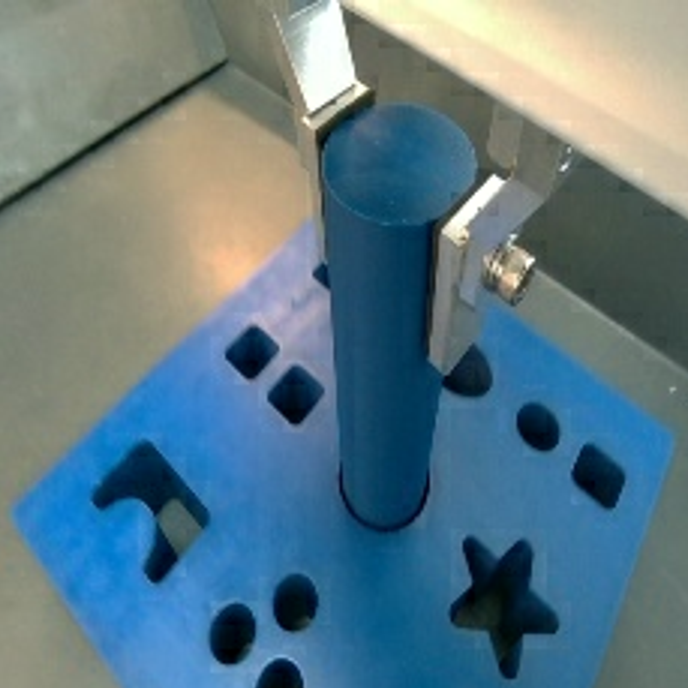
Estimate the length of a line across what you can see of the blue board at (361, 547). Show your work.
True size ~ 24.5 cm
Endpoints: (93, 431), (601, 651)
Size in pixels = sqrt((601 - 93)**2 + (651 - 431)**2) = 554 px
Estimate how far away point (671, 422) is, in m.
0.31
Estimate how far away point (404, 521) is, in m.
0.21
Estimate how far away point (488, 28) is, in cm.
8.3
